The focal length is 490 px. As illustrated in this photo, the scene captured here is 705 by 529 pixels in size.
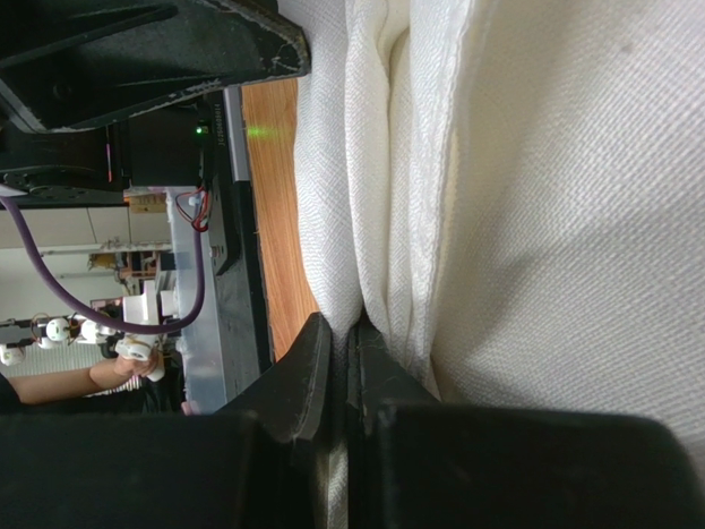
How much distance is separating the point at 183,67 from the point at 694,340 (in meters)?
0.138

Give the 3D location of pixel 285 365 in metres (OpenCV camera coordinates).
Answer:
(-0.013, 0.020, 0.097)

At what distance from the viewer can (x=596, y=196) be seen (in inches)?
3.28

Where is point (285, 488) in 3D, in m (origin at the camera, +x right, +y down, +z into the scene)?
(-0.007, 0.024, 0.051)

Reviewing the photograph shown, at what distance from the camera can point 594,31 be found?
8.1cm

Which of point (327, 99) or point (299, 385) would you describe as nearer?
point (299, 385)

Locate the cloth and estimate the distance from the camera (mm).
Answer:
(600, 222), 83 mm

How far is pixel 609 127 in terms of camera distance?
80 millimetres

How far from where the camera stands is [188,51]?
0.135m

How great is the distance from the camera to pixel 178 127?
358 millimetres

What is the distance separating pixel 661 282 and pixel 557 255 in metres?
0.020

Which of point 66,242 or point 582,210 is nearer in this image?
point 582,210

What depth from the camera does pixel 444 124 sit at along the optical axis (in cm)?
10.4

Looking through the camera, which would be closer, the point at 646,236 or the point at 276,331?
the point at 646,236

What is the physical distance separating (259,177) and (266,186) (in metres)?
0.016

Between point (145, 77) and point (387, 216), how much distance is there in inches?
3.33

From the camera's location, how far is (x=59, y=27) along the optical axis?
0.428ft

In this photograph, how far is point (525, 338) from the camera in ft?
0.335
